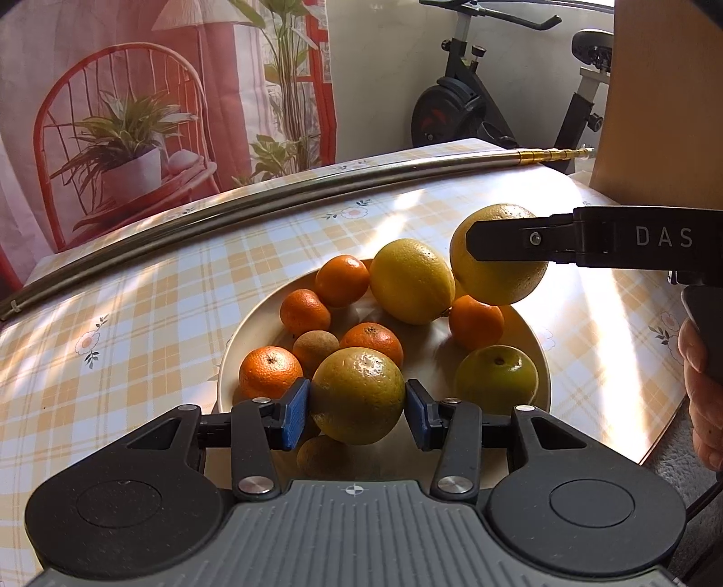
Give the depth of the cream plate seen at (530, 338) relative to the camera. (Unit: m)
0.193

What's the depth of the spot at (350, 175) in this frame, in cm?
40.4

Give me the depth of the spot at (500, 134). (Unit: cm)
84.4

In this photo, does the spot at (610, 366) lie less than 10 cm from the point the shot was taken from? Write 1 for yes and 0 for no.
0

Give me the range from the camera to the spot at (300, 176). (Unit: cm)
49.6

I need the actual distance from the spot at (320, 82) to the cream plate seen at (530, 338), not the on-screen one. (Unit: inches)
40.1

